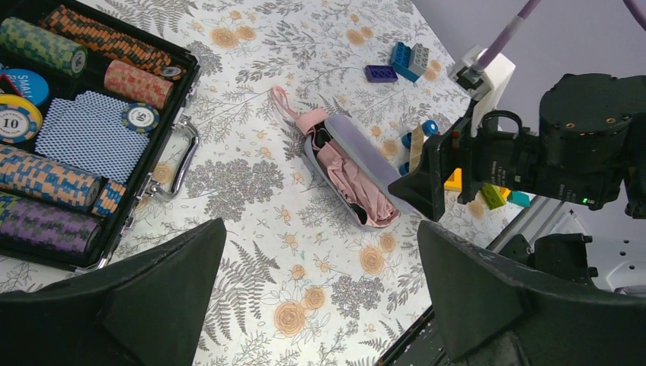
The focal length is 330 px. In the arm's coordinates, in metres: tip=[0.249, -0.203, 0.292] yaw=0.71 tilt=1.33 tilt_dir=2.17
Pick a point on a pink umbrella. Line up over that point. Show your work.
Pink umbrella: at (354, 179)
Where the gripper would land: (224, 295)
Gap right in the image ≈ 0.146 m
Gap up in the image ≈ 0.153 m
Image right, in the arm's axes = (cos(yaw), sin(yaw)) = (cos(0.71), sin(0.71)) = (0.758, 0.652)
Image up, in the arm's axes = (-sin(yaw), cos(yaw)) = (-0.652, 0.758)
Move = gap right × image right + gap up × image up = 0.146 × (0.758, 0.652) + 0.153 × (-0.652, 0.758) = (0.011, 0.211) m
New position = tip + move = (0.249, -0.203) + (0.011, 0.211) = (0.260, 0.008) m
Length of the move = √(0.011² + 0.211²) = 0.211 m
Already lined up (within 0.02 m)? 0.211 ≥ 0.02, so no
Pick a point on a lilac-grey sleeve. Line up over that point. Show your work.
Lilac-grey sleeve: at (377, 156)
Where the gripper would land: (224, 295)
Gap right in the image ≈ 0.182 m
Gap up in the image ≈ 0.194 m
Image right, in the arm's axes = (cos(yaw), sin(yaw)) = (cos(0.71), sin(0.71)) = (0.758, 0.652)
Image up, in the arm's axes = (-sin(yaw), cos(yaw)) = (-0.652, 0.758)
Move = gap right × image right + gap up × image up = 0.182 × (0.758, 0.652) + 0.194 × (-0.652, 0.758) = (0.011, 0.266) m
New position = tip + move = (0.249, -0.203) + (0.011, 0.266) = (0.260, 0.063) m
Length of the move = √(0.011² + 0.266²) = 0.266 m
Already lined up (within 0.02 m)? 0.266 ≥ 0.02, so no
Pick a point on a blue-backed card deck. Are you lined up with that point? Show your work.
Blue-backed card deck: at (87, 133)
Where the gripper would land: (224, 295)
Gap right in the image ≈ -0.171 m
Gap up in the image ≈ 0.157 m
Image right, in the arm's axes = (cos(yaw), sin(yaw)) = (cos(0.71), sin(0.71)) = (0.758, 0.652)
Image up, in the arm's axes = (-sin(yaw), cos(yaw)) = (-0.652, 0.758)
Move = gap right × image right + gap up × image up = -0.171 × (0.758, 0.652) + 0.157 × (-0.652, 0.758) = (-0.232, 0.008) m
New position = tip + move = (0.249, -0.203) + (-0.232, 0.008) = (0.017, -0.195) m
Length of the move = √((-0.232)² + 0.008²) = 0.232 m
Lined up (within 0.02 m)? 0.232 ≥ 0.02, so no
